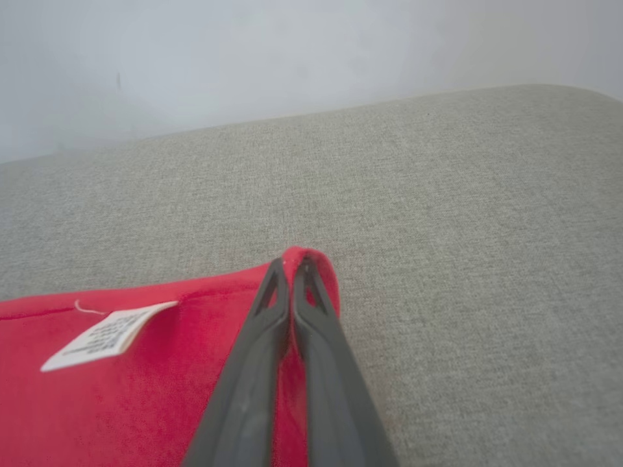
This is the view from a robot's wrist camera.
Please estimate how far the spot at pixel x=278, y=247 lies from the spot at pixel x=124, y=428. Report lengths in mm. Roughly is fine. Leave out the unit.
96
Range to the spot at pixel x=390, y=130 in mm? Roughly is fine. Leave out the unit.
231
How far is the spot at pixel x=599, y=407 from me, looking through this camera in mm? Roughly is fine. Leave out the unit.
100
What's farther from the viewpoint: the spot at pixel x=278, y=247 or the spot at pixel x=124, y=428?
spot at pixel x=278, y=247
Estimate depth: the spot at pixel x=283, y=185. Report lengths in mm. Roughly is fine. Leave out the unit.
192
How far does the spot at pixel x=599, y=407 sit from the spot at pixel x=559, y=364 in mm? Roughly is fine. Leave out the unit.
17
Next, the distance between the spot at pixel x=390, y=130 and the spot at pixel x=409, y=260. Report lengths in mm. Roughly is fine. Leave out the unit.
121
